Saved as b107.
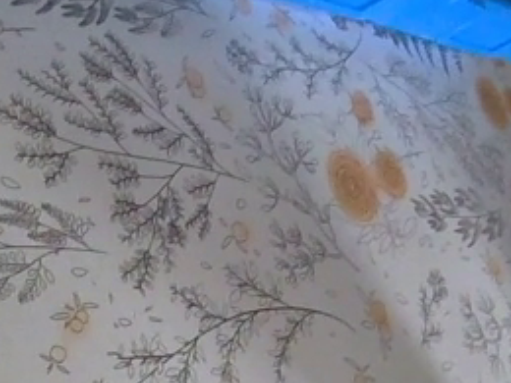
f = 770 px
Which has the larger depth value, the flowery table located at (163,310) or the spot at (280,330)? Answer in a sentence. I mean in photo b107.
Seen from the camera, of the flowery table located at (163,310) and the spot at (280,330) the further one is the spot at (280,330).
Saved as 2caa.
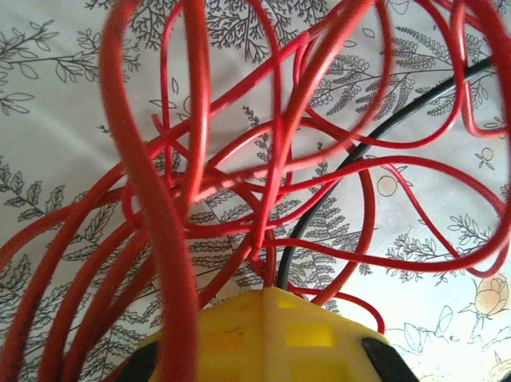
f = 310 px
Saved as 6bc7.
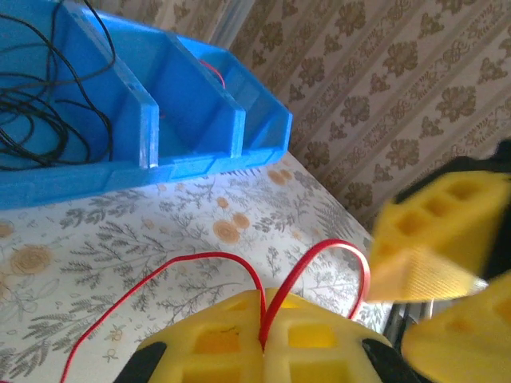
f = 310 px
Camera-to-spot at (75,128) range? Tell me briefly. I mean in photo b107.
The spot at (75,128) is at a depth of 27.4 cm.
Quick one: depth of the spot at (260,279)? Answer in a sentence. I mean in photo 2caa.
In camera coordinates, the spot at (260,279) has a depth of 9.9 cm.
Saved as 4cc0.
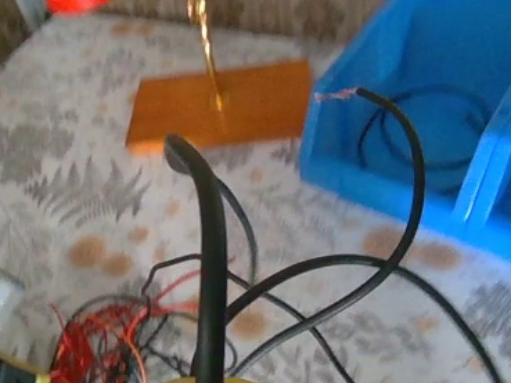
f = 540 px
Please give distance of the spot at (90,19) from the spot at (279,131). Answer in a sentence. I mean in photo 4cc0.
The direct distance between the spot at (90,19) and the spot at (279,131) works out to 43.0 cm.
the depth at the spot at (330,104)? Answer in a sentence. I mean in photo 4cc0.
In camera coordinates, the spot at (330,104) has a depth of 49.6 cm.
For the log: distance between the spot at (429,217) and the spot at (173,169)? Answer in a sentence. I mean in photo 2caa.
The spot at (429,217) and the spot at (173,169) sit about 9.6 cm from each other.
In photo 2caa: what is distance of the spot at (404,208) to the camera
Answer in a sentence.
The spot at (404,208) lies at roughly 11.6 cm from the camera.
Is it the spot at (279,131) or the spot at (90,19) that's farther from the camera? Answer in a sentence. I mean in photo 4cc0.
Comparing the spot at (279,131) with the spot at (90,19), the object at greater depth is the spot at (90,19).
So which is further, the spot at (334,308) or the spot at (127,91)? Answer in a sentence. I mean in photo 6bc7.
Of the spot at (334,308) and the spot at (127,91), the one with the larger depth is the spot at (334,308).
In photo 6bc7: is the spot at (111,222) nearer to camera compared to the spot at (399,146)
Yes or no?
yes
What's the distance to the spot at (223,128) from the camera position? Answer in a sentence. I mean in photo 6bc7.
The estimated depth of the spot at (223,128) from the camera is 45.4 cm.
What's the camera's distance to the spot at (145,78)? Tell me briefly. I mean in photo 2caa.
The spot at (145,78) sits 9.3 cm from the camera.
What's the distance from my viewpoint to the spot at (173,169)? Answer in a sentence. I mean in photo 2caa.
The spot at (173,169) has a depth from the camera of 9.3 cm.
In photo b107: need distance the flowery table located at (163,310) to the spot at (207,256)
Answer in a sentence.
The flowery table located at (163,310) and the spot at (207,256) are 3.5 cm apart.
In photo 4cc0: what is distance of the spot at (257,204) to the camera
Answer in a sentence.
The distance between the lens and the spot at (257,204) is 54.5 cm.
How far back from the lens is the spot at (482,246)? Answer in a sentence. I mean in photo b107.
The distance between the lens and the spot at (482,246) is 48.2 cm.
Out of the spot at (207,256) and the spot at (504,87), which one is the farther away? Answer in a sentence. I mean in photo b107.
Of the spot at (207,256) and the spot at (504,87), the one sitting further away is the spot at (504,87).
